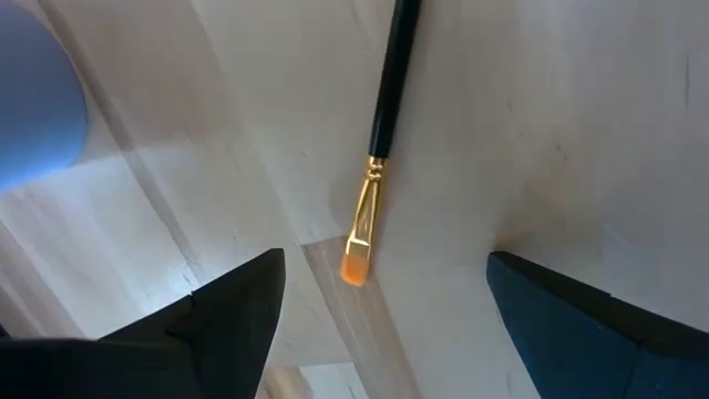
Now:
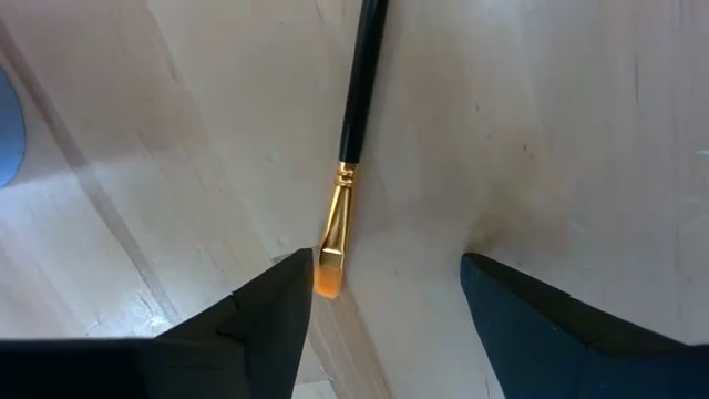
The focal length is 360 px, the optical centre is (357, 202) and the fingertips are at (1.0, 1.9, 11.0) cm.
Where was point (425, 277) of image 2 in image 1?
[453, 269]
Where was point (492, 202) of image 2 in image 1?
[520, 201]
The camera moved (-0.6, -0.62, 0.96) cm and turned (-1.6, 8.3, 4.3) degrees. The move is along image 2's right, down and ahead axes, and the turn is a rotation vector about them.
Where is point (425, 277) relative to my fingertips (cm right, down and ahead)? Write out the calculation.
Same point in image 1: (453, 269)
Lens distortion: small
Corrected for the turn = (453, 269) rotated by (1.6, -8.3, -4.3) degrees = (403, 252)
Disparity in y = 252 - 277 = -25 px
Pixels from centre = 252 - 202 = 50 px
Depth = (focal length × move down - pixels from centre × move ahead) / disparity = (360 × (-0.62) - 50 × 0.96) / (-25) = (-223.2 - 48) / (-25) = -271.2 / (-25) = 10.8 cm
Right of the camera = (x - centre x) × depth / focal length = (425 - 357) × 10.8 / 360 = 2.0 cm
Down from the camera = (y - centre y) × depth / focal length = (277 - 202) × 10.8 / 360 = 2.2 cm
From the fingertips = (right, down, depth) - fingertips = (2.0, 2.2, 10.8) - (1.0, 1.9, 11.0) = (1.0, 0.3, -0.2) cm
Between the fingers? yes
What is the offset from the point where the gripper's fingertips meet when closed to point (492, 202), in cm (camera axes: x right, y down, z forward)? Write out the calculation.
Same point in image 1: (520, 201)
Lens distortion: small
Corrected for the turn = (520, 201) rotated by (1.6, -8.3, -4.3) degrees = (460, 182)
Disparity in x = 460 - 492 = -32 px
Pixels from centre = 460 - 357 = 103 px
Depth = (focal length × move right - pixels from centre × move ahead) / disparity = (360 × (-0.6) - 103 × 0.96) / (-32) = (-216 - 98.88) / (-32) = -314.88 / (-32) = 9.8 cm
Right of the camera = (x - centre x) × depth / focal length = (492 - 357) × 9.8 / 360 = 3.7 cm
Down from the camera = (y - centre y) × depth / focal length = (202 - 202) × 9.8 / 360 = 0.0 cm
From the fingertips = (right, down, depth) - fingertips = (3.7, 0.0, 9.8) - (1.0, 1.9, 11.0) = (2.7, -1.9, -1.2) cm
Between the fingers? no
